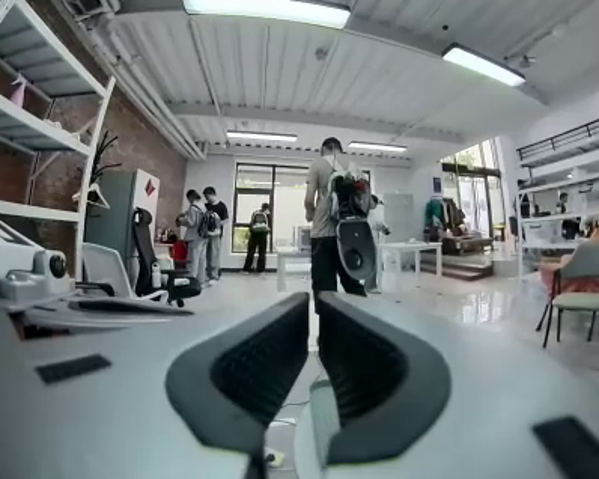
From where the picture was taken, point (234,300) is about 3.19 meters away.
Comparing point (378,294) and point (145,30), the more distant object is point (378,294).
The distance from the camera to point (465,291) is 3.02 meters.
From where the picture was taken, point (259,20) is about 1.38 meters away.
Checking point (443,238) against point (212,133), the farther from the camera turns out to be point (443,238).
